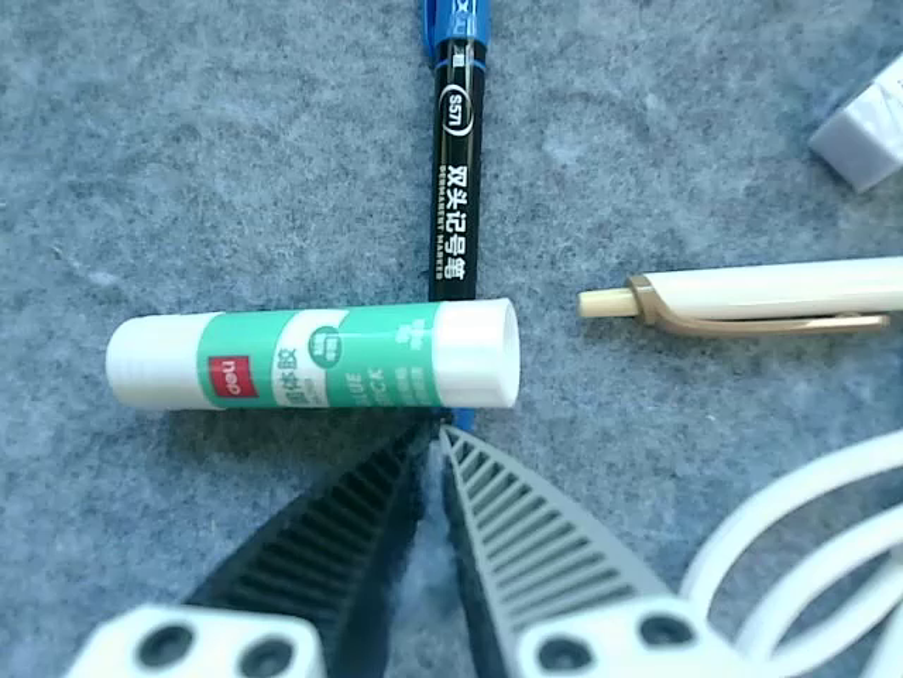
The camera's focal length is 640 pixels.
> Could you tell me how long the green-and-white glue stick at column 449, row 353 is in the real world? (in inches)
~3 in
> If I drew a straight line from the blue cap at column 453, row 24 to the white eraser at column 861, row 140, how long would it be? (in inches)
~3 in
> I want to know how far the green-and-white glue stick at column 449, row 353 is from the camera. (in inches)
~4 in
